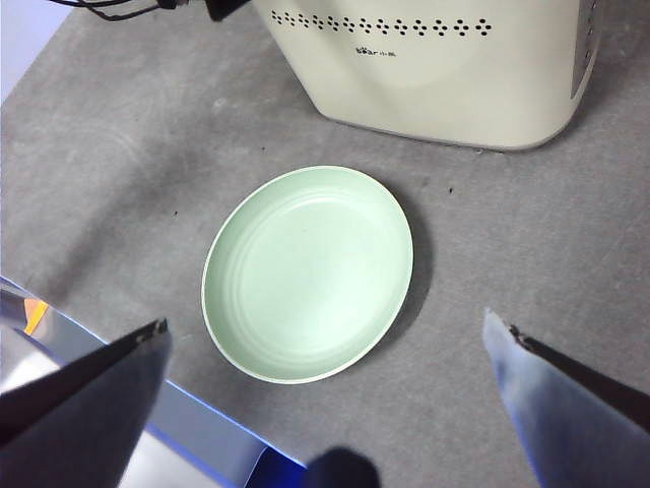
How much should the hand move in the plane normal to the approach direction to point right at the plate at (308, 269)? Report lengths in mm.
left 22 and down 99
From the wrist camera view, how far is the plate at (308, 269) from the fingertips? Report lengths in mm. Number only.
278
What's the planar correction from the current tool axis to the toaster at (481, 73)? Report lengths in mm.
right 100 and up 66
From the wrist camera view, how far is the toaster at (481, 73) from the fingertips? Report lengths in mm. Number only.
243
